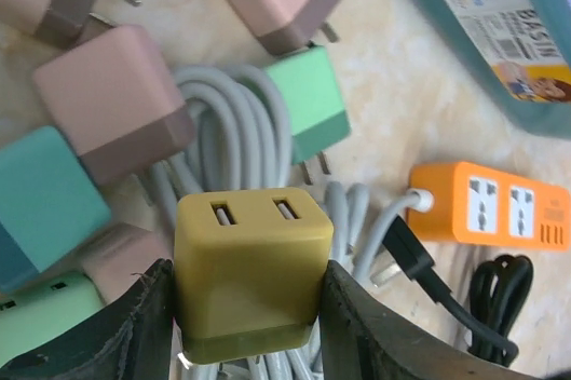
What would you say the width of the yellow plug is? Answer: 3.9 centimeters
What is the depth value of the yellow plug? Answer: 11.5 centimeters
